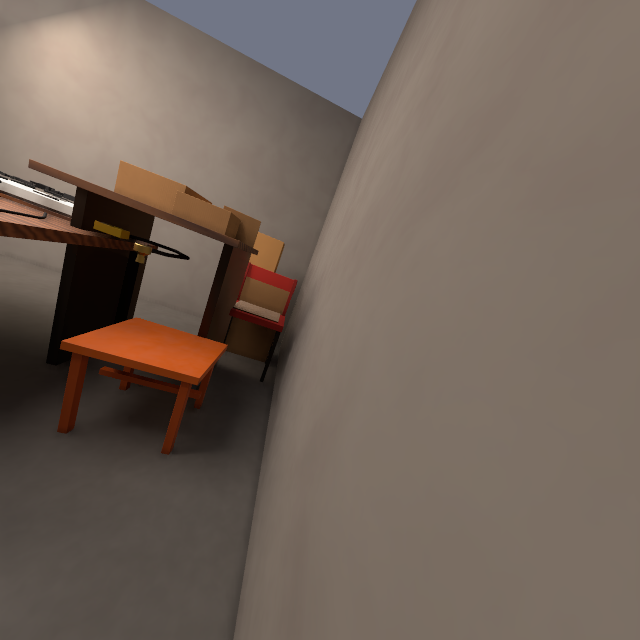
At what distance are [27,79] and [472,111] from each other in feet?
13.01

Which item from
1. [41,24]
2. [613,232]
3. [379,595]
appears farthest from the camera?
[41,24]

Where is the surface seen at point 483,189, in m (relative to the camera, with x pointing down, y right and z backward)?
(-0.149, 0.186, -0.259)

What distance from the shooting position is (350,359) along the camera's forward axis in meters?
0.47

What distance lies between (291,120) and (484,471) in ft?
10.60

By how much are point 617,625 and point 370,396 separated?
255 millimetres

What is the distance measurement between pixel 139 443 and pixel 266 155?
9.119 ft

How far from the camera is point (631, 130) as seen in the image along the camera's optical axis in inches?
5.73

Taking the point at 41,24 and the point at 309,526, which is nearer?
the point at 309,526

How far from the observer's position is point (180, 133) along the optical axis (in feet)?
7.72

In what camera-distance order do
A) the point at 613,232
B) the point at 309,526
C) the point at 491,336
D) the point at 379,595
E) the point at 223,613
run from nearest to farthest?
the point at 613,232 < the point at 491,336 < the point at 379,595 < the point at 309,526 < the point at 223,613

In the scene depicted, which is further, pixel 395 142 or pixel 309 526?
pixel 395 142

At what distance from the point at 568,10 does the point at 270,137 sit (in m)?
2.88

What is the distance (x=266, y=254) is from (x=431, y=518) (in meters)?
2.15

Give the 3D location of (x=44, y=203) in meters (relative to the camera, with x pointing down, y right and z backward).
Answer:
(-0.597, -1.412, -1.166)

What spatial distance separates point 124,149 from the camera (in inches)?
91.66

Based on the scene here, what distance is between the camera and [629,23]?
0.17 m

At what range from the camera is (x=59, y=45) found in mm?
2101

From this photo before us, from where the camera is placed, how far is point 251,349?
2204 mm

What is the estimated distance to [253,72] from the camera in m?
2.31

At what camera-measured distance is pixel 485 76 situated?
33.6 centimetres

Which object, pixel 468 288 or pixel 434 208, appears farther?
pixel 434 208

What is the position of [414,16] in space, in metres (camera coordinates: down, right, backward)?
(-1.681, 0.523, -1.260)
